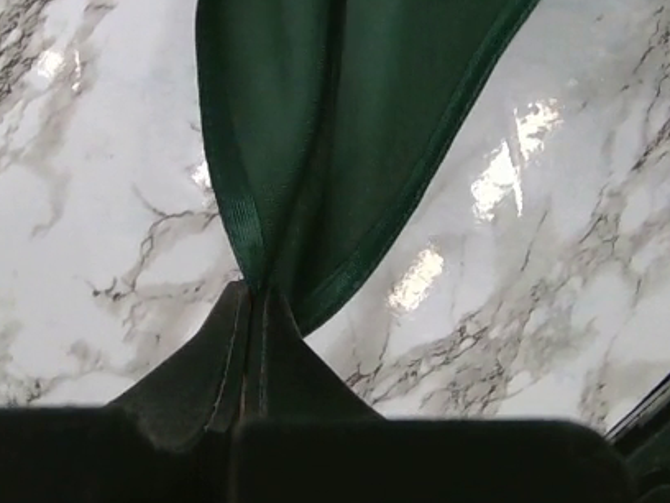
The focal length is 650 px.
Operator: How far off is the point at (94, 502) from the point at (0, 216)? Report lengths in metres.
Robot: 0.281 metres
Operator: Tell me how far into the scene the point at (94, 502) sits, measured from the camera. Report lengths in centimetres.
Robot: 3.7 centimetres
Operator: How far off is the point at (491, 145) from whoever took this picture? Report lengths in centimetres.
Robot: 24.6 centimetres
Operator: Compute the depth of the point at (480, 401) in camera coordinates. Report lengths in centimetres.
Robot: 28.9 centimetres
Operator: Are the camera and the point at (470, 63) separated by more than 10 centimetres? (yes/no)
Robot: yes
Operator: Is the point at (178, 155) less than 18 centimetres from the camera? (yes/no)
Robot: no
